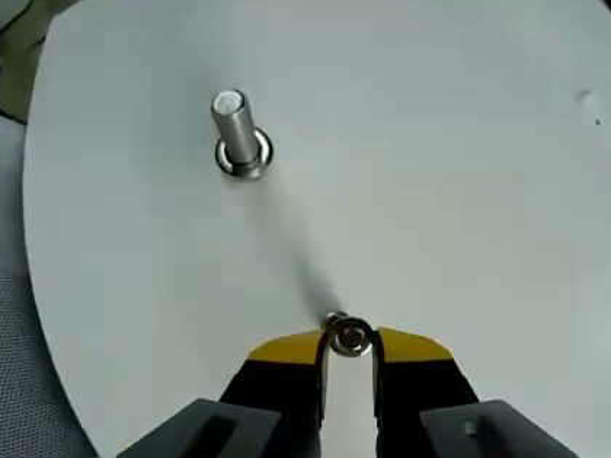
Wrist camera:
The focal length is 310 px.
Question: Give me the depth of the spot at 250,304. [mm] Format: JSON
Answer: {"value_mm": 174}

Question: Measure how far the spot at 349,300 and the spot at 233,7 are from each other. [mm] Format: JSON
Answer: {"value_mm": 277}

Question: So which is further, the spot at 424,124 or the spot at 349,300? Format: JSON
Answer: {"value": "spot at 424,124"}

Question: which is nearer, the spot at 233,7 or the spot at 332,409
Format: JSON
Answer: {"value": "spot at 332,409"}

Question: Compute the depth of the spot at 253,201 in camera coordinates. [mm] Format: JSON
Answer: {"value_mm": 189}

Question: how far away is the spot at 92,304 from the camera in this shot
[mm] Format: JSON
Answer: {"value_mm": 170}

